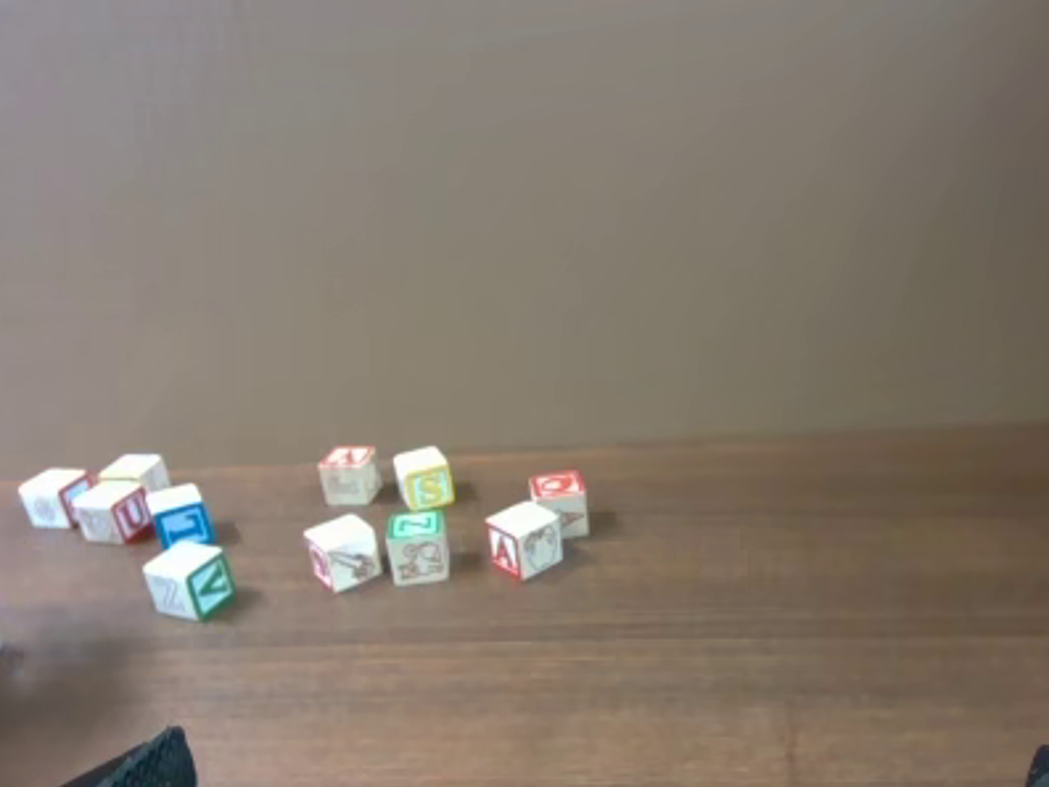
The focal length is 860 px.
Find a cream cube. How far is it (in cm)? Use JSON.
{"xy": [342, 542], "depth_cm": 46.8}
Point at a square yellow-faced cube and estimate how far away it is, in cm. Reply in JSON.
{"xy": [424, 471], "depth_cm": 54.5}
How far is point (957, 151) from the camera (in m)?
0.54
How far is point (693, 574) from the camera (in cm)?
47.0
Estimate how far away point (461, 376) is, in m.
0.61
